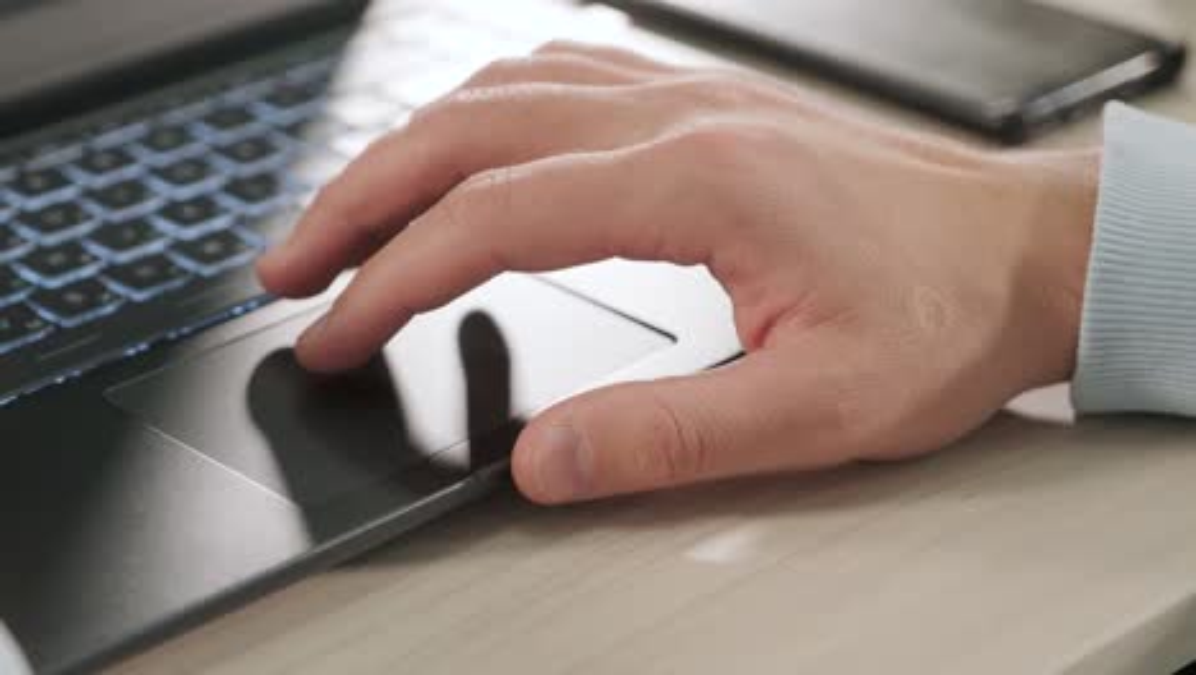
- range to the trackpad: 54 cm
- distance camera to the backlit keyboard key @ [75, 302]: 58 cm
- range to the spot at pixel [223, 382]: 55 cm
